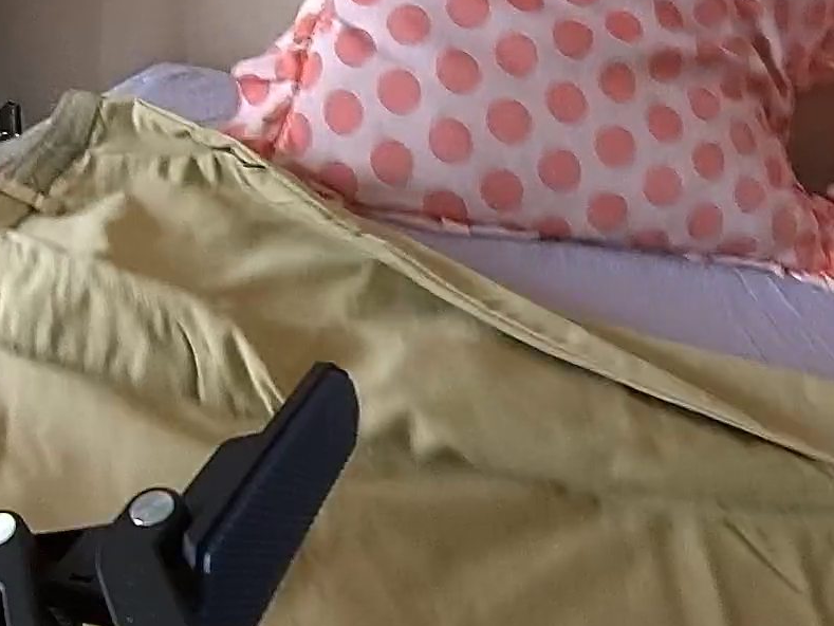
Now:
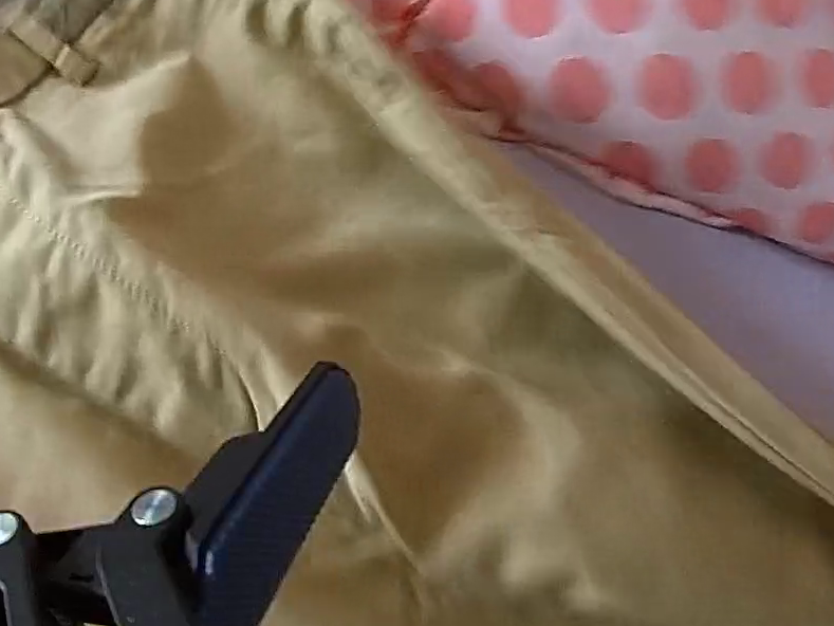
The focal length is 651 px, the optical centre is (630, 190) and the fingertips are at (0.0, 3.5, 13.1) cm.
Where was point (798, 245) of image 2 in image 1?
[601, 239]
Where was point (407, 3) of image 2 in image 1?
[266, 139]
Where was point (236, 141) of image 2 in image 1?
[164, 233]
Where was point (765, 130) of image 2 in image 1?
[535, 157]
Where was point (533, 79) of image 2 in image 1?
[358, 165]
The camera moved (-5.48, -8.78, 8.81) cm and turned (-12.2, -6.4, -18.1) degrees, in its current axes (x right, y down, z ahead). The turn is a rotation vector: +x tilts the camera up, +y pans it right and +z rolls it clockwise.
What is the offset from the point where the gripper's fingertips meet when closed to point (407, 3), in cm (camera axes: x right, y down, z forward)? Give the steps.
Match in image 1: (266, 139)
Lens distortion: too large to triangulate
Estimated depth ≈ 28.3 cm
Right of the camera ≈ -10.4 cm
Down from the camera ≈ -8.7 cm
Offset = (right, down, depth) − fingertips = (-10.4, -8.7, 28.3) − (0.0, 3.5, 13.1) = (-10.4, -12.2, 15.2) cm
Is that point where the fingertips would close? no
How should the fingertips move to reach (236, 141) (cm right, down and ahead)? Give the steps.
Match in image 1: (164, 233)
Lens distortion: too large to triangulate
Estimated depth ≈ 19.3 cm
Right of the camera ≈ -13.5 cm
Down from the camera ≈ -1.7 cm
Offset = (right, down, depth) − fingertips = (-13.5, -1.7, 19.3) − (0.0, 3.5, 13.1) = (-13.5, -5.2, 6.2) cm
Is that point where the fingertips would close? no
